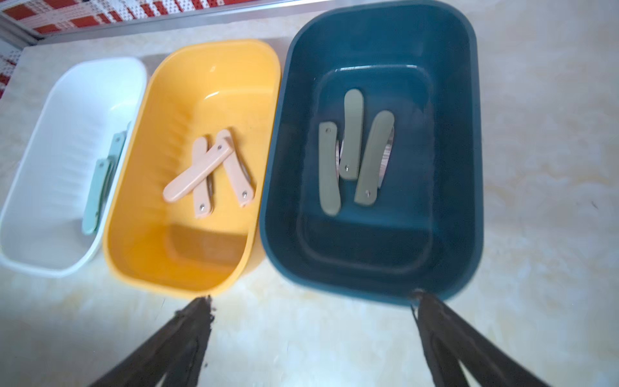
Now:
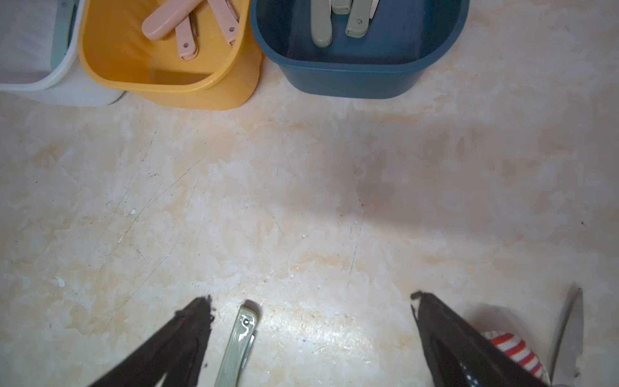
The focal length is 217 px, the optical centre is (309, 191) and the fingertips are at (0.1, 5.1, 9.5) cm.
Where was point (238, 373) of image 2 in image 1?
out of view
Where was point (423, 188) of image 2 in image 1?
out of view
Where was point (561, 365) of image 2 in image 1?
out of view
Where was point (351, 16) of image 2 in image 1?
[358, 187]
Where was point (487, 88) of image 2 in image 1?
[512, 268]
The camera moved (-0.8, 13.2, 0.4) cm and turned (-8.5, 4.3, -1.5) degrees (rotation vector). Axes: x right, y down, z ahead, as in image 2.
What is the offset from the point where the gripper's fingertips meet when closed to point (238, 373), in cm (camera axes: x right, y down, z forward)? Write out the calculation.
Same point in image 1: out of view, so can't triangulate
Depth by eye ~ 20.7 cm
Right of the camera ~ -6.8 cm
Down from the camera ~ 16.3 cm
From the fingertips = (right, down, depth) - fingertips = (-6.8, 16.3, 20.7) - (0.1, 5.1, 9.5) = (-6.9, 11.2, 11.2) cm
Is that point where the fingertips would close? no
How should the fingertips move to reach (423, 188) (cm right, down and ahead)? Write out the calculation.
Same point in image 1: out of view, so can't triangulate
Depth by eye ~ 21.0 cm
Right of the camera = (x - centre x) * depth / focal length = (423 - 309) * 21.0 / 217 = 11.0 cm
Down from the camera = (y - centre y) * depth / focal length = (188 - 191) * 21.0 / 217 = -0.3 cm
From the fingertips = (right, down, depth) - fingertips = (11.0, -0.3, 21.0) - (0.1, 5.1, 9.5) = (10.9, -5.4, 11.5) cm
Is that point where the fingertips would close? no
